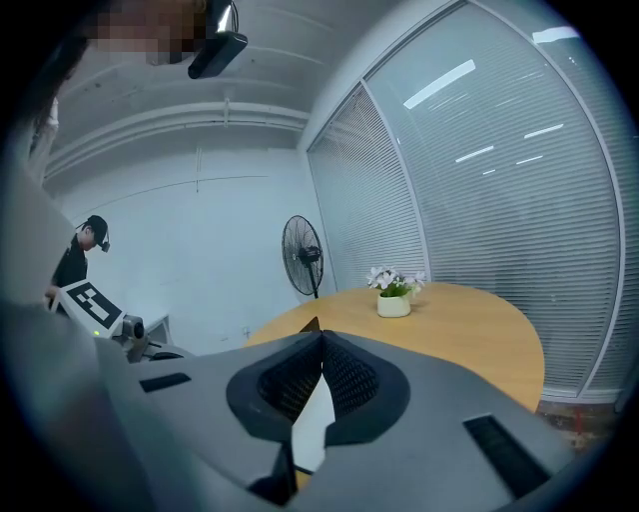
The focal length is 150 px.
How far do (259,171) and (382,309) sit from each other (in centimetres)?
199.5

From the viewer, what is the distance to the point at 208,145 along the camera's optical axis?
4.649ft

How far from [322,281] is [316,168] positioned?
53.68 inches

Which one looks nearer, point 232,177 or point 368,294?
point 368,294

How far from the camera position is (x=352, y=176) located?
1.219 meters

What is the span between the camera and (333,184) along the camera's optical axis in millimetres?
1453

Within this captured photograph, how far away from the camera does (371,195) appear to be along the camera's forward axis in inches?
43.25

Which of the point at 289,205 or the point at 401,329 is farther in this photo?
the point at 289,205

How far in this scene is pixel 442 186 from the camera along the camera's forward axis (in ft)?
2.161

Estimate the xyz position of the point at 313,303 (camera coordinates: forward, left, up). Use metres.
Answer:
(0.869, 0.054, -0.280)

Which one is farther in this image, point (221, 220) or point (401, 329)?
point (221, 220)

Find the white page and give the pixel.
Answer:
[313,425]

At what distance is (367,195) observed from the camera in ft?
3.714

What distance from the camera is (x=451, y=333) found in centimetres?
30.9

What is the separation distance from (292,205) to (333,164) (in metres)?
0.712

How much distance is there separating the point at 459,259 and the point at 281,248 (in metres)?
1.610

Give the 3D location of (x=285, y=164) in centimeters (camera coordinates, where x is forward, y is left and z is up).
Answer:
(183.0, 50.1, 124.1)

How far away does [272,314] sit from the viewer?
5.225 feet
